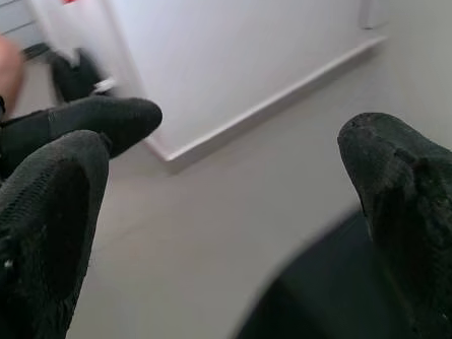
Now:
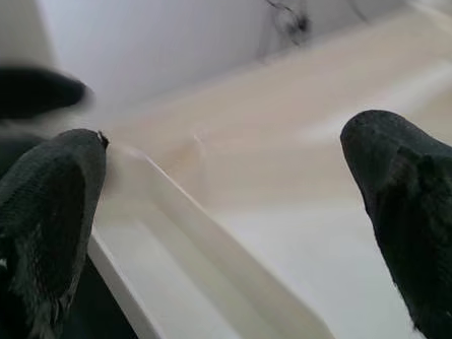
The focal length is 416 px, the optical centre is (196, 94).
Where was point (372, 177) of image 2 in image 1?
on the gripper
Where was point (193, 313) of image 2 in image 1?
out of view
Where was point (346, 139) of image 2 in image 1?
on the gripper
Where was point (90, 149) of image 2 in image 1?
on the gripper
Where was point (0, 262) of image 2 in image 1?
on the gripper
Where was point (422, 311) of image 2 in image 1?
on the gripper
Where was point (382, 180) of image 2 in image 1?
on the gripper
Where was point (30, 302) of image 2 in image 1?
on the gripper
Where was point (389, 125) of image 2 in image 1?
on the gripper
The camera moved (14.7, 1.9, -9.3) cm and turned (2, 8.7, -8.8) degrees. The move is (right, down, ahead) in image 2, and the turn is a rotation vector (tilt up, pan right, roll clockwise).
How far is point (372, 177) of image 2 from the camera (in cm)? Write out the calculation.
Same point in image 1: it moves with the camera, so can't triangulate
Estimated depth ≈ 8.7 cm
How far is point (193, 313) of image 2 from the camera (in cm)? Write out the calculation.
Same point in image 1: out of view, so can't triangulate
Estimated depth ≈ 17.9 cm
